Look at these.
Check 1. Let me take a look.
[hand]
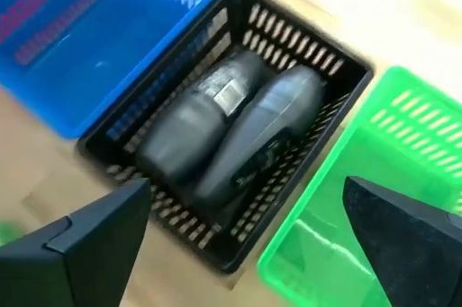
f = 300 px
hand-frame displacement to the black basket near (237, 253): Left 0.2 in / down 2.0 in / forward 1.1 in.
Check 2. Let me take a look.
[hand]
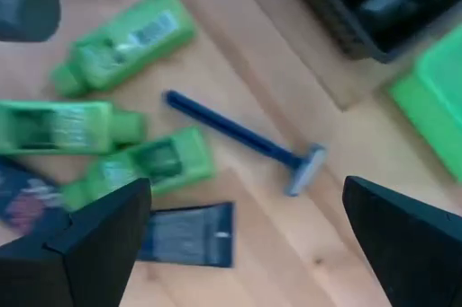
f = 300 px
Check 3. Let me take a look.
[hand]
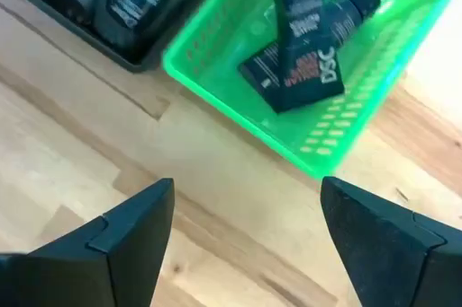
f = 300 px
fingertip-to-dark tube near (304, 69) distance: 4.6 in.
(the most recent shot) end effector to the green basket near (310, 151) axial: 3.3 in.
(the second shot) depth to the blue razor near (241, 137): 8.0 in.
